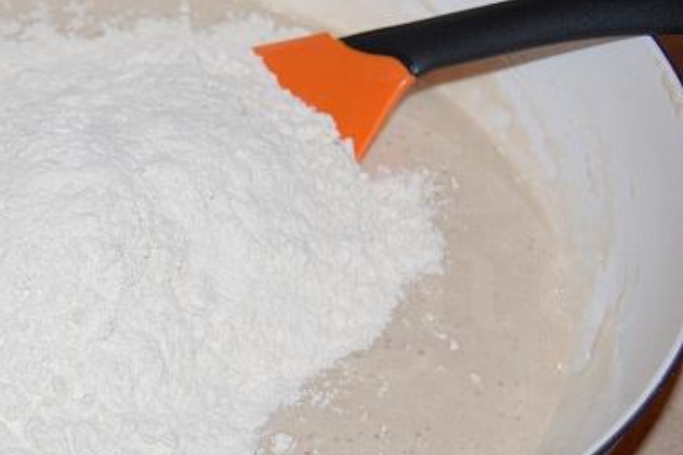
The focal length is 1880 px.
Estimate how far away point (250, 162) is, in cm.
53.4
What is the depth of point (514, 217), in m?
0.580
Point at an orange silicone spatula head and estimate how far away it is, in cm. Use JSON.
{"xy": [339, 82], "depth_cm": 57.9}
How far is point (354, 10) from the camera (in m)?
0.648
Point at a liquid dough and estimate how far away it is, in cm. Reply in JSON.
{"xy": [350, 419], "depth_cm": 51.5}
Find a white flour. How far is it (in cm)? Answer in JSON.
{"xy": [55, 281], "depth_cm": 49.8}
